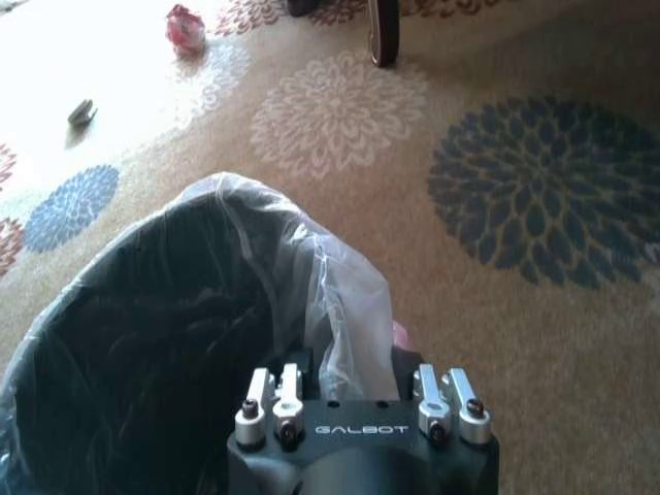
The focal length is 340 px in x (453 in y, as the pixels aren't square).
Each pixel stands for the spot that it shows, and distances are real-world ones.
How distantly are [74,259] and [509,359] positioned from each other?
2.780 ft

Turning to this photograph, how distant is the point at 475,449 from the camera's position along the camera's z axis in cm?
13.1

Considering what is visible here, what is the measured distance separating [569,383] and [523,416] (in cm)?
6.2

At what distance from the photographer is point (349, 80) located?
87.4 centimetres

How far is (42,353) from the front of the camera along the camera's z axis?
0.20 m

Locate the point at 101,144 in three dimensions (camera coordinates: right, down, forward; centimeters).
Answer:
(-70.9, -25.0, 101.4)

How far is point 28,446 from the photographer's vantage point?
18.7 cm

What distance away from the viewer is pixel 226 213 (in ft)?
0.76

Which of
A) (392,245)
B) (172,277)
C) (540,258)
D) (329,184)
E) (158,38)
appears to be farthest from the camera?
(158,38)

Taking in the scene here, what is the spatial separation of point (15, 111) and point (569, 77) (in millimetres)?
1886

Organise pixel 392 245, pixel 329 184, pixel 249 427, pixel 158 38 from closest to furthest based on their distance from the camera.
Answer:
pixel 249 427
pixel 392 245
pixel 329 184
pixel 158 38

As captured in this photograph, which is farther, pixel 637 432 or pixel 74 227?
pixel 74 227

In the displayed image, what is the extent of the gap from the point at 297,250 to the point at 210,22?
1494 millimetres

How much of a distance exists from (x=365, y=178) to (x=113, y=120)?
920 mm

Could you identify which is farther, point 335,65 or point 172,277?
point 335,65

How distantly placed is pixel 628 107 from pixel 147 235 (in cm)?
75.9

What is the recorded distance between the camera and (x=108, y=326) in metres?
0.23

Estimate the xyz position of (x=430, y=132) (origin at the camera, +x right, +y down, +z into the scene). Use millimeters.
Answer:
(194, -185, 682)

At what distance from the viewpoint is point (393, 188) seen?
24.41 inches

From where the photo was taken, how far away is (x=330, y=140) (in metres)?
0.75

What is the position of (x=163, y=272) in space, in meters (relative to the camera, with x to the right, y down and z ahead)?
(-0.124, 0.010, 0.243)

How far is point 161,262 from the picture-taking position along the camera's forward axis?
0.24m

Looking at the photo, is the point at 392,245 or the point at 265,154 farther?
the point at 265,154
